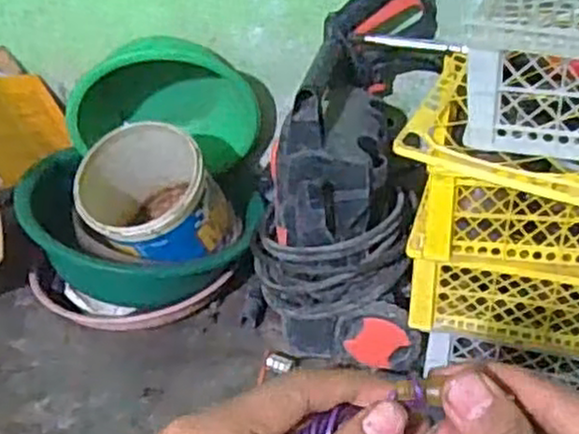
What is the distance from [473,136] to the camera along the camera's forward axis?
76.3 cm

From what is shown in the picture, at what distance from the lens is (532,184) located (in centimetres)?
73.4

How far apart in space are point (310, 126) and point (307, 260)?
0.188 metres

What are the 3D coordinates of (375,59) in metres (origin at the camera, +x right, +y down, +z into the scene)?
(0.120, -0.219, 1.012)

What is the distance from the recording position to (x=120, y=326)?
110.1 cm

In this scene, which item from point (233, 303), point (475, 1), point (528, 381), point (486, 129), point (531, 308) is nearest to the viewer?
point (528, 381)

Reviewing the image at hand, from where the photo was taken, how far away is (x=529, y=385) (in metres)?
0.259

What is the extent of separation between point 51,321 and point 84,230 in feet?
0.570

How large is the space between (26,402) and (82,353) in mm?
100

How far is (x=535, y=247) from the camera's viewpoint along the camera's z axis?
80.9 centimetres

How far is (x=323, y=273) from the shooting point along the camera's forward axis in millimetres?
963

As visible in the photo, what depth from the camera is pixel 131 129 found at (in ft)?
3.475

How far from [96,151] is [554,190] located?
0.629m

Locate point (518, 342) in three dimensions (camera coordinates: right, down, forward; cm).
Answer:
(29.2, 16.0, 90.8)

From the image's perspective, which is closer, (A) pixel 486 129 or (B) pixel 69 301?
(A) pixel 486 129

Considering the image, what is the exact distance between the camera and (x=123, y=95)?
108.3 centimetres

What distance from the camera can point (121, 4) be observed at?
115.3cm

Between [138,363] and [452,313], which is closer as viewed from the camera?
[452,313]

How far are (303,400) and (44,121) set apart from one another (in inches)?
42.57

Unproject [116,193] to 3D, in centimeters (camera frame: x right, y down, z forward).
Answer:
(-25.2, -3.4, 109.2)

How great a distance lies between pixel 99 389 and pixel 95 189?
27.7 cm

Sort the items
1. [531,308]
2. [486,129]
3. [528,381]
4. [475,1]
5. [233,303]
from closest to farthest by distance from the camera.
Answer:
[528,381] < [475,1] < [486,129] < [531,308] < [233,303]

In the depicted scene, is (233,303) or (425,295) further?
(233,303)
